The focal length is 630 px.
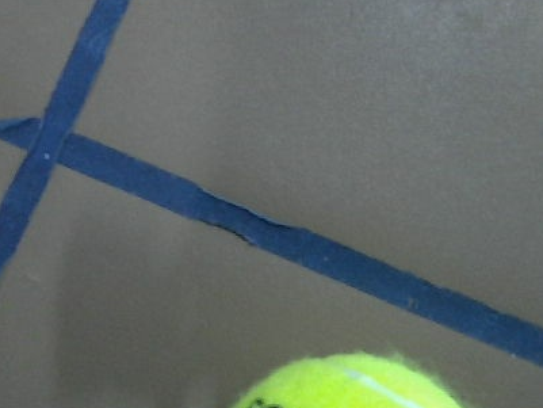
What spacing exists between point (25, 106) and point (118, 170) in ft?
0.110

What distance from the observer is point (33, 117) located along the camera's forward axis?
18.1 centimetres

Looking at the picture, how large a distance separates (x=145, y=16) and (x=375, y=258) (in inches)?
3.83

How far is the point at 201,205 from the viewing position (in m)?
0.179

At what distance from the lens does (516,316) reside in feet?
0.588

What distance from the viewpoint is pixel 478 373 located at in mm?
179

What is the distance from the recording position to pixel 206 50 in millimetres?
181

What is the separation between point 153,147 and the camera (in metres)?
0.181

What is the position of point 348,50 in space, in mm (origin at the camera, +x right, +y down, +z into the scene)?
(23, -45, 181)

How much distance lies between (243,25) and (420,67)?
2.11 inches

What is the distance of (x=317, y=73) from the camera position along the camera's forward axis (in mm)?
181

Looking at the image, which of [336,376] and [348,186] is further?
[348,186]

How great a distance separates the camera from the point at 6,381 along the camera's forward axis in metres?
0.180

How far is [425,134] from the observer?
181mm

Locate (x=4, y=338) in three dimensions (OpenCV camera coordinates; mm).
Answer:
(-75, 37, 180)

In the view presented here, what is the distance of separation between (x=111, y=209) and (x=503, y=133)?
0.378 feet

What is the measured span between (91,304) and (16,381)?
0.096ft

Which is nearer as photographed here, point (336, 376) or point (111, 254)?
point (336, 376)

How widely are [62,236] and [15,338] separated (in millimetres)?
31

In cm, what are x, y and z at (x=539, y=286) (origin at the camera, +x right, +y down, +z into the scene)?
(7.6, 2.3, 17.9)
